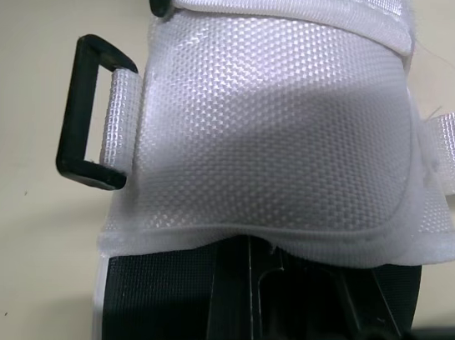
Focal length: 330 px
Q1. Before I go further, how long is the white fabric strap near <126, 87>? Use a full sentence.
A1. Taking its longest dimension, the white fabric strap near <126, 87> measures about 22 millimetres.

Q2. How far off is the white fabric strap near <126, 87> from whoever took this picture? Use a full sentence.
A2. The depth at the white fabric strap near <126, 87> is 69 millimetres.

